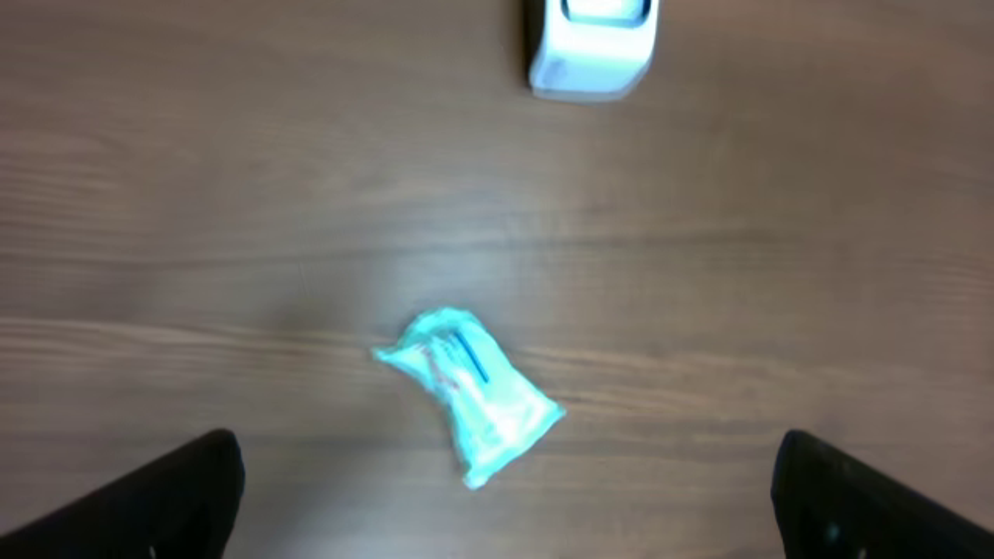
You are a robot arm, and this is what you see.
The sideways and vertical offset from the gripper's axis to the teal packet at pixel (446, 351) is 3.6 cm left and 12.4 cm down.
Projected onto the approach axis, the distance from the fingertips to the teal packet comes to 21.9 cm.
